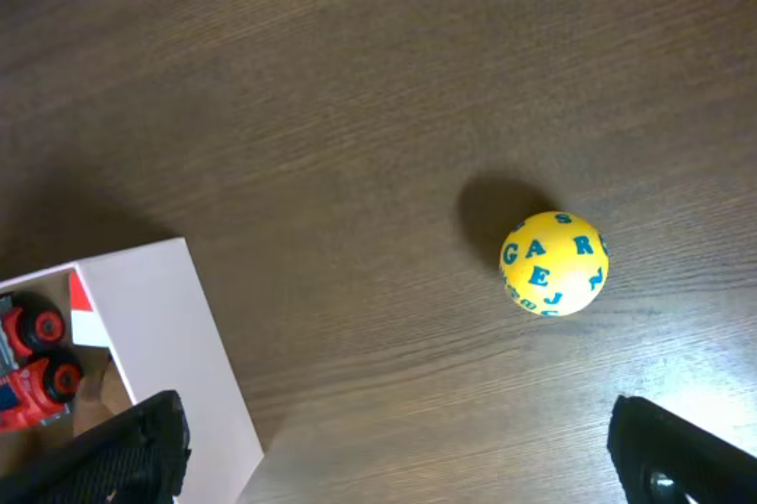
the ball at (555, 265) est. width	62 mm
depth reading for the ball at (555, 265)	261 mm
